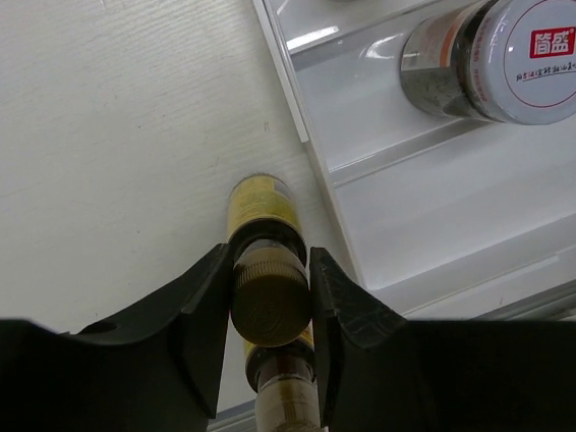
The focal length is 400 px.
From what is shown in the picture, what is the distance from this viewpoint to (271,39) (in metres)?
0.212

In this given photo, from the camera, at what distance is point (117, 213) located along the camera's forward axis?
0.273 m

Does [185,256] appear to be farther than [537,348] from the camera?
Yes

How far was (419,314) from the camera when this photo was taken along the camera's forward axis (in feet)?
1.054

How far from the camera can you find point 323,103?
0.847 feet

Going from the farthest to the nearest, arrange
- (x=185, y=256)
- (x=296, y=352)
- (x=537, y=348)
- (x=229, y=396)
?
(x=229, y=396)
(x=185, y=256)
(x=296, y=352)
(x=537, y=348)

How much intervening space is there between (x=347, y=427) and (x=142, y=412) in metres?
0.036

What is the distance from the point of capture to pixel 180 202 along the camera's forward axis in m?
0.276

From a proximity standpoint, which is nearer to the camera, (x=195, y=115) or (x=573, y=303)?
(x=195, y=115)

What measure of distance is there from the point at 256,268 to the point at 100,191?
0.581 ft

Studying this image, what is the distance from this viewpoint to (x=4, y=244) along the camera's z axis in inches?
10.68

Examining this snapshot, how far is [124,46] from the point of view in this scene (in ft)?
0.799

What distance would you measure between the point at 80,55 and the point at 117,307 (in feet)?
0.571

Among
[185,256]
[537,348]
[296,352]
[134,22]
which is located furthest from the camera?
[185,256]

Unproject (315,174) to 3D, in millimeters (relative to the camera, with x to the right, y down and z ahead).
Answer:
(19, -28, 271)

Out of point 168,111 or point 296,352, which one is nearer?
point 296,352

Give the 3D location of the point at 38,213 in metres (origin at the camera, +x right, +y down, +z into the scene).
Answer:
(-0.170, -0.002, 0.268)

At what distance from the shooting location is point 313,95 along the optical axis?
256 millimetres

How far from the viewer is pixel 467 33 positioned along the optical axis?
0.182 m

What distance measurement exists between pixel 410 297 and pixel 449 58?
17.4 centimetres

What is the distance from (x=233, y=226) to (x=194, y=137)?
0.304 ft

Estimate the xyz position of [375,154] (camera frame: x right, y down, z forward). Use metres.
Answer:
(0.059, -0.042, 0.272)

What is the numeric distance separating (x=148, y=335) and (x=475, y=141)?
0.896 ft
